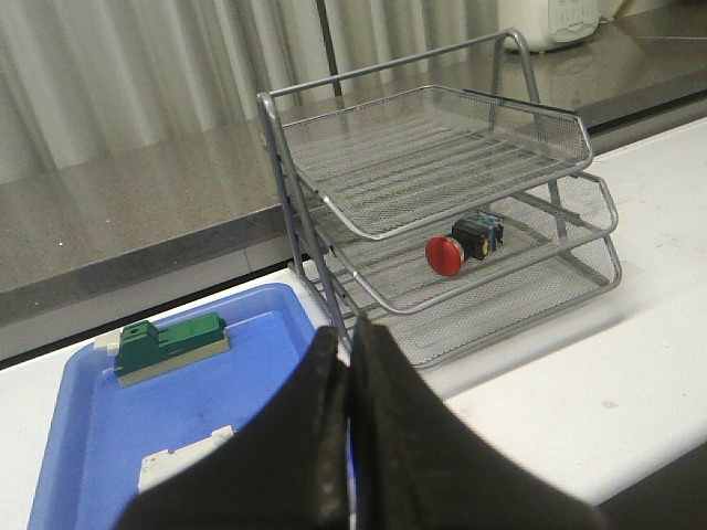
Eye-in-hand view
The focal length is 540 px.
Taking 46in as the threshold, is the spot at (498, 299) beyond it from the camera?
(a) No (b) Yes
(a)
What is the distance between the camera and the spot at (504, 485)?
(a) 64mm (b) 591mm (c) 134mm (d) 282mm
(a)
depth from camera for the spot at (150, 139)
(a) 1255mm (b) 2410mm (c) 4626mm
(a)
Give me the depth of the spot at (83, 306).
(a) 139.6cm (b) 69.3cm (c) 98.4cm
(b)
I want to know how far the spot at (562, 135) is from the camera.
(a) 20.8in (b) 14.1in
(a)
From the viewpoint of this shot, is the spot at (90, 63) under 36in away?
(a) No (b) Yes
(a)
